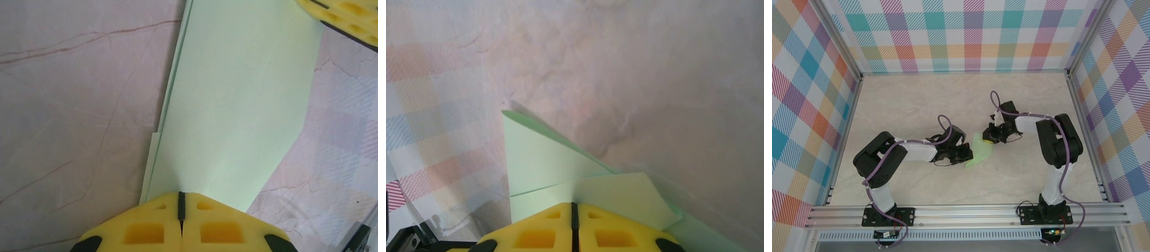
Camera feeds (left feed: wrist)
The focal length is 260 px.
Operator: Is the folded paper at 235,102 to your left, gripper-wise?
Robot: no
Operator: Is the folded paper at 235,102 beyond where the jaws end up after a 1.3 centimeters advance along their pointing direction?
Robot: yes
